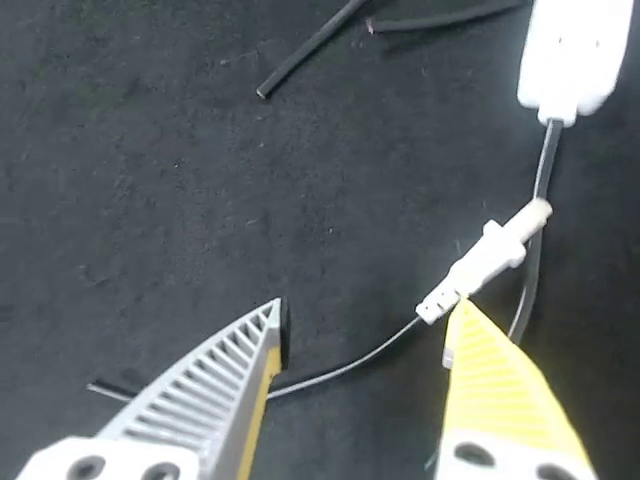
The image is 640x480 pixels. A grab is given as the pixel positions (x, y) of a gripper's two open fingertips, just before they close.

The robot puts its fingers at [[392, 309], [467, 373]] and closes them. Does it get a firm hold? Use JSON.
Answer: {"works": false, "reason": "slips"}

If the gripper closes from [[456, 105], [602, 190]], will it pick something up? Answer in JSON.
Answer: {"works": false, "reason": "misses"}

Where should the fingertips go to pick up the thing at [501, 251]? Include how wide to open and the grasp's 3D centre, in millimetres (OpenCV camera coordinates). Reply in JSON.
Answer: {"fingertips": [[415, 203], [567, 323]], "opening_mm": 63, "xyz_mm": [61, 8, 157]}

